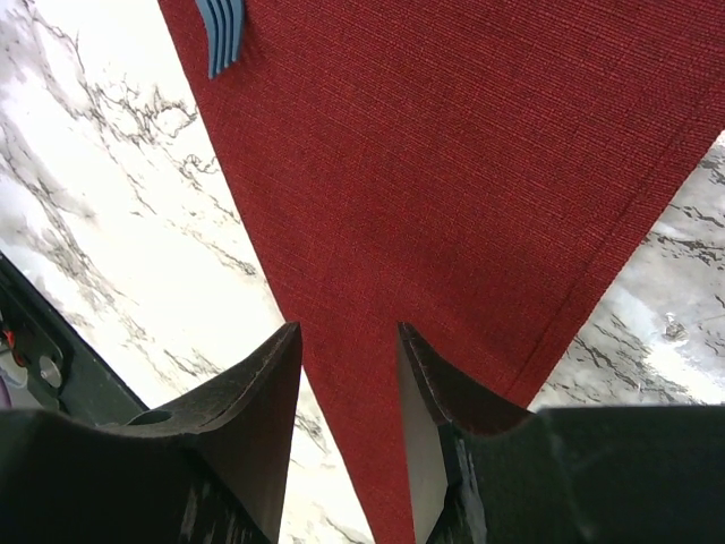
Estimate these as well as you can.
> I want to know how far the spot at pixel x=275, y=387 is from the spot at pixel x=286, y=260. I need it in cm.
11.7
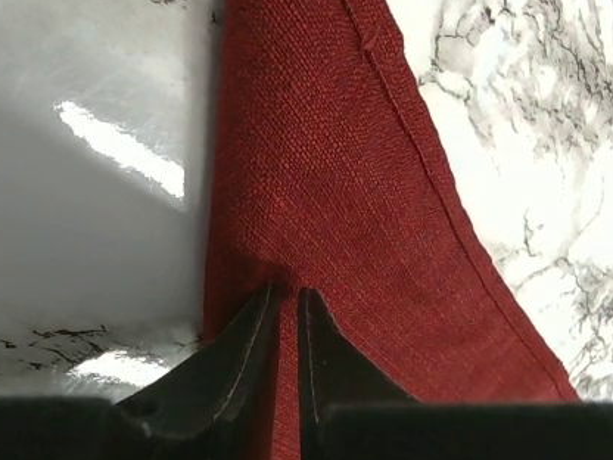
> I want to know how far the spot at pixel x=273, y=127 is from the spot at pixel x=383, y=25. I need it in cm.
3.9
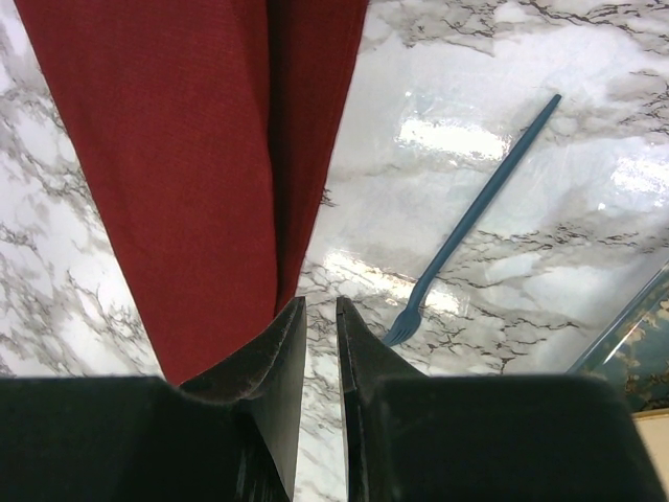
> I want to know how far the spot at pixel x=306, y=419 is from the spot at pixel x=584, y=237. I need it in cm.
22.4
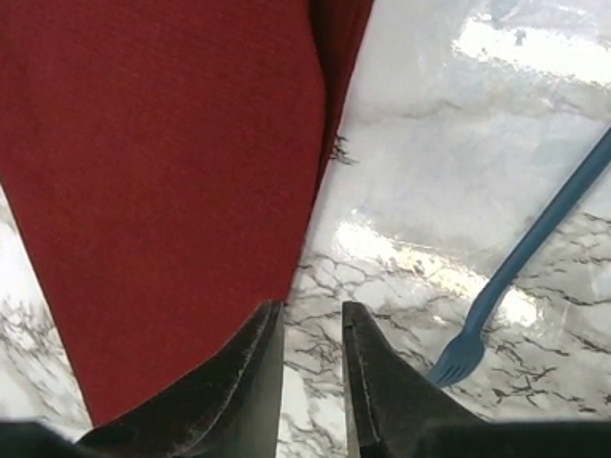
> I want to know how far the spot at pixel x=164, y=406 is from the spot at pixel x=129, y=182. I need it in cm.
25.1
